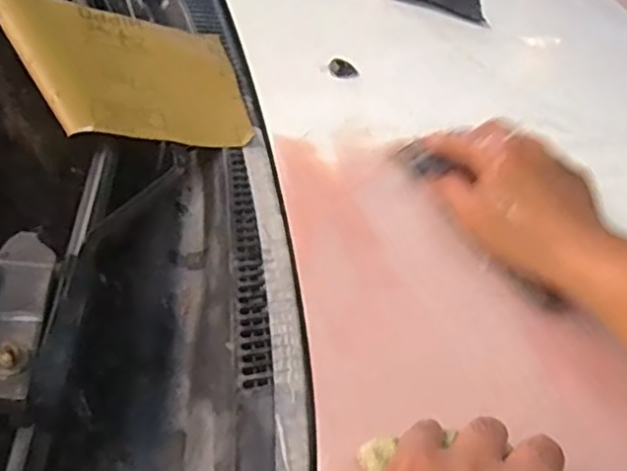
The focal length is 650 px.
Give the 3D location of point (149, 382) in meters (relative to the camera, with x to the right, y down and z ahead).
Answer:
(-0.093, 0.084, 0.372)

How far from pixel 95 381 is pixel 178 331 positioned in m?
0.06

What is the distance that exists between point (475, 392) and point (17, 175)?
31.7cm

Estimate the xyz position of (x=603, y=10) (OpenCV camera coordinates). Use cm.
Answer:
(38.0, -29.4, 83.8)

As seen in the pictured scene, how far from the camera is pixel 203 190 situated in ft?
1.60

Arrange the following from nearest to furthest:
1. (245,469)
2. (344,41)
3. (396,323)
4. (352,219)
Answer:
1. (245,469)
2. (396,323)
3. (352,219)
4. (344,41)

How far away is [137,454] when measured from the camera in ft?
1.12

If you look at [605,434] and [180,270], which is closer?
[605,434]

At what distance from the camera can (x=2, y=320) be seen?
12.85 inches

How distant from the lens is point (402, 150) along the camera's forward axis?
50.2 cm

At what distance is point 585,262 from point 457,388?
4.24 inches

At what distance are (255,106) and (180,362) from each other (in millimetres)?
227

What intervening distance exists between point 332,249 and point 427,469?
0.19 m

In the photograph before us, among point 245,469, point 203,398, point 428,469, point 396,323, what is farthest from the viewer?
point 396,323

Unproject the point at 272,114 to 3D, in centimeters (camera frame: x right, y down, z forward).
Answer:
(-3.2, -9.6, 51.9)

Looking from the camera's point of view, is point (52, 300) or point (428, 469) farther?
point (52, 300)

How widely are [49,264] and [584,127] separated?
493 millimetres

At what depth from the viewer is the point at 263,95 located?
53.4cm

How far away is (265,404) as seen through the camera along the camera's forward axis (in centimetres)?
35.3

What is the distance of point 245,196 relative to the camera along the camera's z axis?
0.46m

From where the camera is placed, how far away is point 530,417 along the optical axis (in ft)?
1.26

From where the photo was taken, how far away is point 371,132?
52.6 centimetres

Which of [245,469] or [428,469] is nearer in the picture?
[428,469]
